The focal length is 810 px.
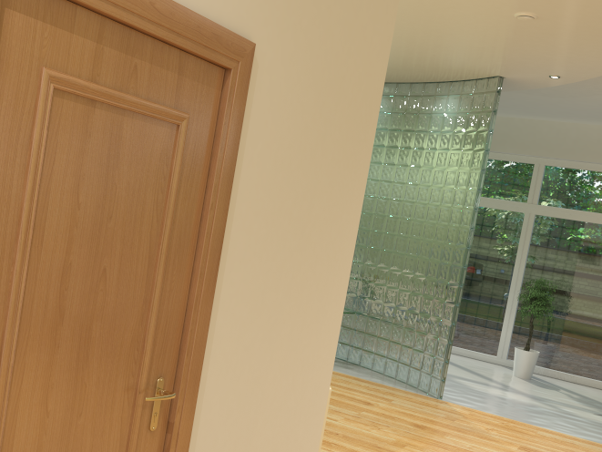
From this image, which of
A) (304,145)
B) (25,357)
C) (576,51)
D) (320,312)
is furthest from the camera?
(576,51)

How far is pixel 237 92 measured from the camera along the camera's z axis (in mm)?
2325

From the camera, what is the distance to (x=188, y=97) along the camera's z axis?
7.11ft

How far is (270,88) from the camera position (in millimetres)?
2522

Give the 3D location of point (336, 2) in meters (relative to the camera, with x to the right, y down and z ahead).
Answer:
(0.12, -0.76, 2.82)

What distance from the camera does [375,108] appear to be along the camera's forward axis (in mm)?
3272

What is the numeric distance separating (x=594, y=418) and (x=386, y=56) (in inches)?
271

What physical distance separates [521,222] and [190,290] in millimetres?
10064

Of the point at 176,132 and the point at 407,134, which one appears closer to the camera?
the point at 176,132

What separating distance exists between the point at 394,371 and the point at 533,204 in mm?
3886

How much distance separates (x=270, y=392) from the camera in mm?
2851

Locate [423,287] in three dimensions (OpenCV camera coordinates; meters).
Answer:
(1.34, 0.68, 8.94)

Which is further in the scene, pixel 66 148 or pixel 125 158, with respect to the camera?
pixel 125 158

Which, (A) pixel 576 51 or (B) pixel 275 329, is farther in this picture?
(A) pixel 576 51

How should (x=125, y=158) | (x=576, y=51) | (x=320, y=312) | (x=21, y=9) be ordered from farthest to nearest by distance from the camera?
(x=576, y=51) → (x=320, y=312) → (x=125, y=158) → (x=21, y=9)

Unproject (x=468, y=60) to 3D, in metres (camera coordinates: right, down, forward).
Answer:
(1.58, -1.56, 7.89)

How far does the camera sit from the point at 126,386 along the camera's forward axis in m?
2.12

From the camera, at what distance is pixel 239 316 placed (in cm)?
257

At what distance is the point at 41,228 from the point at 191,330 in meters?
0.68

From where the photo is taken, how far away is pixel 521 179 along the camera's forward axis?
11.8 meters

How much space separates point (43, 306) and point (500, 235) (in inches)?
420

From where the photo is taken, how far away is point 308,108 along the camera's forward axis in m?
2.76

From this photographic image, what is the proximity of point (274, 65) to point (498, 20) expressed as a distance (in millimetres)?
4278
